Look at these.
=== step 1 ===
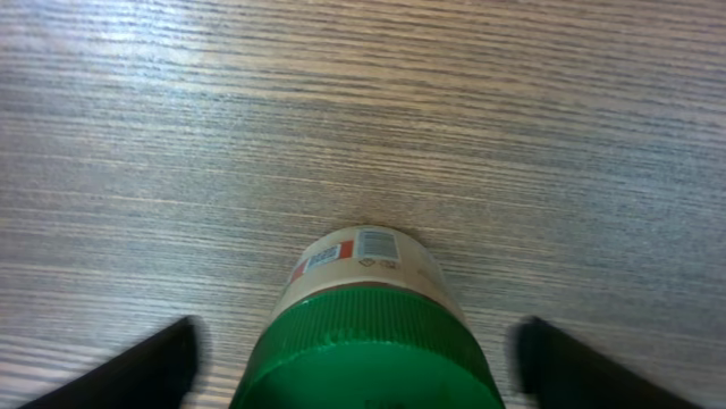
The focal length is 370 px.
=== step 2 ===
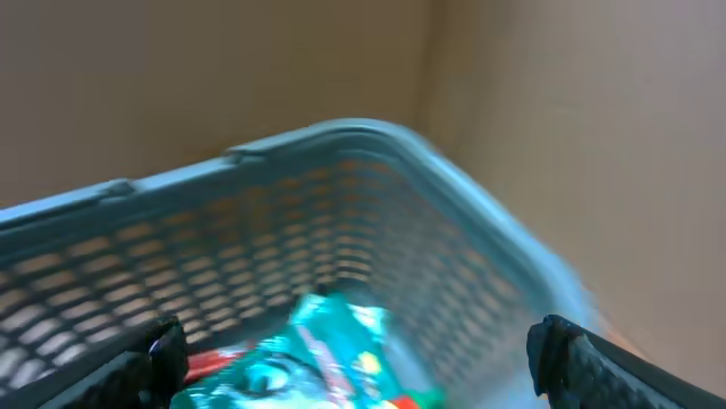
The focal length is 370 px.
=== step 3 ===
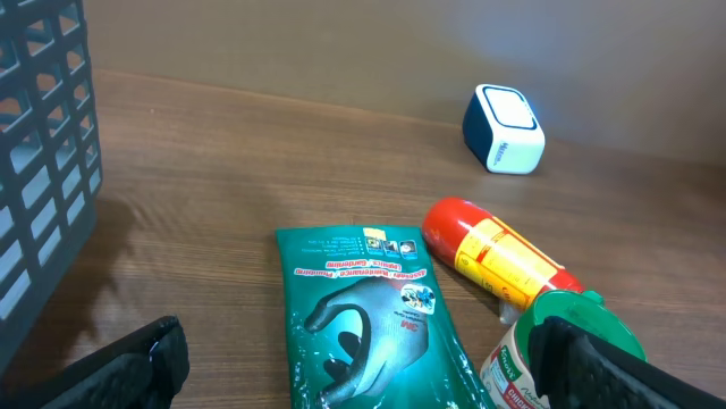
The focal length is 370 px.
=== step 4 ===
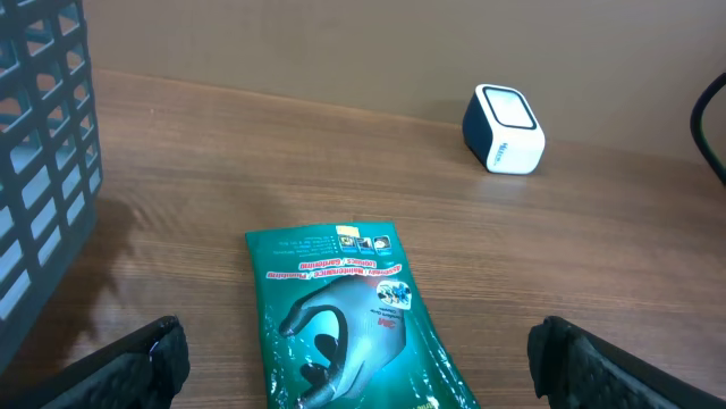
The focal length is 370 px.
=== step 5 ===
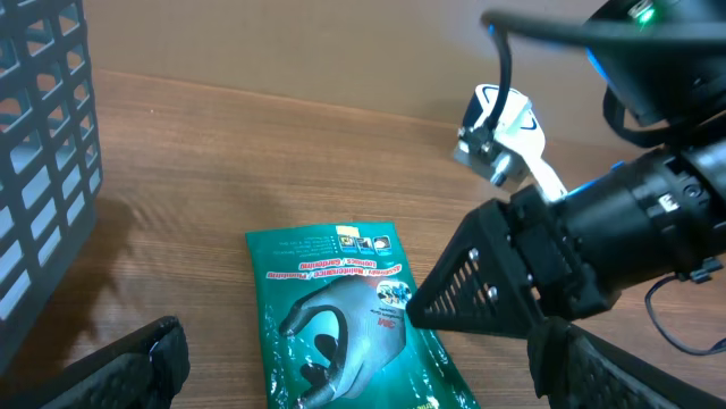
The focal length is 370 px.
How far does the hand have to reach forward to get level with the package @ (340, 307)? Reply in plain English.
141 mm along the approach axis.
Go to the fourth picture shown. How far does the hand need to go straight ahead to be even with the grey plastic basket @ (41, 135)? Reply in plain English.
Estimated 141 mm.
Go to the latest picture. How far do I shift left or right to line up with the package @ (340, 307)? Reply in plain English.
18 mm to the left, approximately.
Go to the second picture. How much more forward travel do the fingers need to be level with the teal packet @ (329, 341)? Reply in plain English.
Approximately 259 mm.
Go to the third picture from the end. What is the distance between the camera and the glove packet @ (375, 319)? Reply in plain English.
Approximately 270 mm.
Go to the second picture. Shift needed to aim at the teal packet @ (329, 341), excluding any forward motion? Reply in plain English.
Translate 42 mm to the left and 273 mm down.
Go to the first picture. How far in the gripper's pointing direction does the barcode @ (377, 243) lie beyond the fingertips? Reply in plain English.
About 39 mm, forward only.
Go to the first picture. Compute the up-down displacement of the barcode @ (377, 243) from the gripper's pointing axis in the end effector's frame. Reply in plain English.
Shift 3 mm up to line up.
